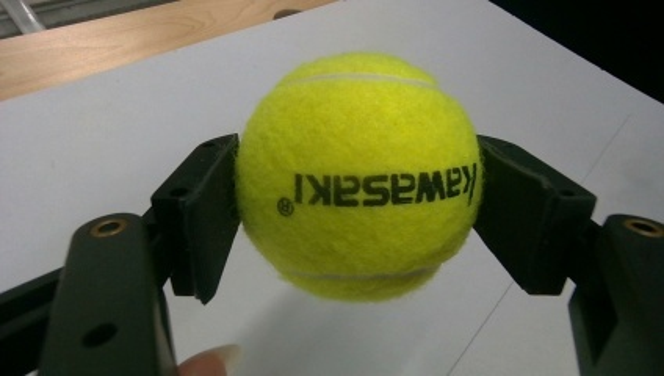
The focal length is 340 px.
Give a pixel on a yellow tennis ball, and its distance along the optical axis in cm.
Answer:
(359,174), 6.2 cm

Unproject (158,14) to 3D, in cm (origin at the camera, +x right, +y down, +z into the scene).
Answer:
(-17.3, -17.3, 33.7)

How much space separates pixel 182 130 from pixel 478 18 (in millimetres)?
374

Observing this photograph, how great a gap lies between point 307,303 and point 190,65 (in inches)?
8.32

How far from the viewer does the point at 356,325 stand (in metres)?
0.181

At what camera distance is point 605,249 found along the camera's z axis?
67 millimetres

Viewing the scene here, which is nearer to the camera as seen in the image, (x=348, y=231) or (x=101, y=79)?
(x=348, y=231)

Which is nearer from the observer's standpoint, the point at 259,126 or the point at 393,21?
the point at 259,126

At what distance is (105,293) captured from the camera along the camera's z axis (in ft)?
0.178

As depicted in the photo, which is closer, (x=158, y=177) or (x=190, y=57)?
(x=158, y=177)

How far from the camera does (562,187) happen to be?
0.241ft

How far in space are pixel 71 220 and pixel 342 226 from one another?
0.188m

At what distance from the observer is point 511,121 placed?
0.310 m

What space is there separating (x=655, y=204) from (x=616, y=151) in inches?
2.28

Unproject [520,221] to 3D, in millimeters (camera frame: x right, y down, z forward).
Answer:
(45, 8, 81)

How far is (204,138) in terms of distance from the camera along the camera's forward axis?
0.233m

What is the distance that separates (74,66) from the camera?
27.8 centimetres

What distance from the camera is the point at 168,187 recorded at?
73 mm
